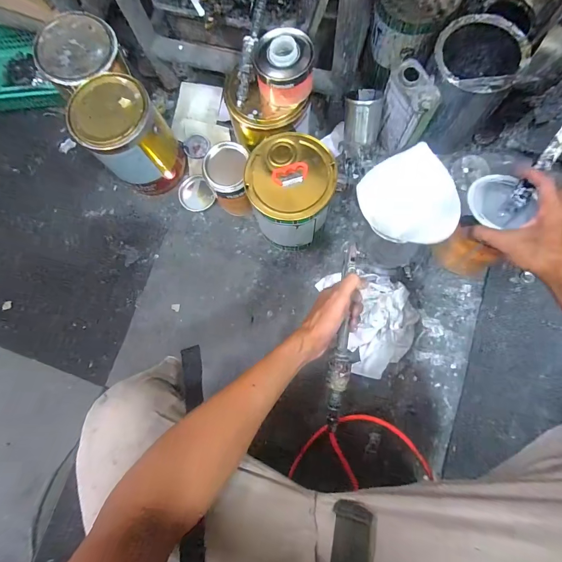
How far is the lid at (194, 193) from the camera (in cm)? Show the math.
Endpoints: (178, 195), (215, 195)
Actual span ≈ 9.3 cm
Span in the image = 215 - 178 = 37 px
Focal length ≈ 320 px
Distance = focal length × actual span / span in the image = 320 × 9.3 / 37 = 80.4 cm
